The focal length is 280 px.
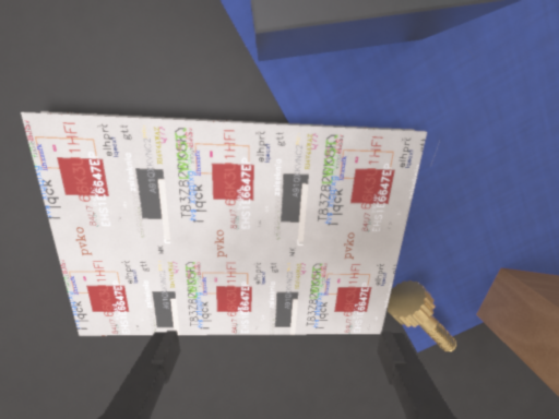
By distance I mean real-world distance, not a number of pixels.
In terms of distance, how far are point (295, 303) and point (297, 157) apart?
0.097 metres

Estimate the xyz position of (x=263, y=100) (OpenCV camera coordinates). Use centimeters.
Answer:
(-0.9, -6.0, 15.5)

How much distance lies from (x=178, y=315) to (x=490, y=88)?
0.232 m

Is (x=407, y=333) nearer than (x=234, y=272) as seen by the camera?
No

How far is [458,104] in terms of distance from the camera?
0.523ft

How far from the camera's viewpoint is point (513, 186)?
17.9cm

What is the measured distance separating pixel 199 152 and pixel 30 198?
0.364 ft

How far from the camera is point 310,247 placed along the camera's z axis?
17.1cm

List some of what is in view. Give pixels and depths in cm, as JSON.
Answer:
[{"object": "bolt", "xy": [417, 310], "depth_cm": 17.5}, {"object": "book", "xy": [224, 222], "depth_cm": 16.2}]

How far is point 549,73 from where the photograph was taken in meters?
0.156

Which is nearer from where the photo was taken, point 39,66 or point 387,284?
point 39,66

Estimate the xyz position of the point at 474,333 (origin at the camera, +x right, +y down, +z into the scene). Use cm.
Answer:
(15.8, 10.0, 22.6)

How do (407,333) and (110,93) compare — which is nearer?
(110,93)

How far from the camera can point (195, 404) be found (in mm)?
237

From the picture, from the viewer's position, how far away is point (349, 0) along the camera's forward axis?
0.084 metres

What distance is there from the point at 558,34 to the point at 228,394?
0.326m

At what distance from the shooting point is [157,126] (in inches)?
5.56

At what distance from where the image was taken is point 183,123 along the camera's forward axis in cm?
14.2
